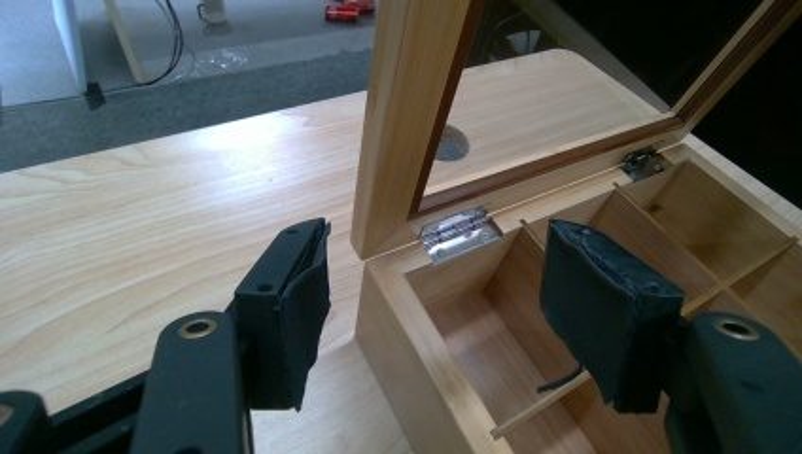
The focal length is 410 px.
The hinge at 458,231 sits 7 inches from the camera.
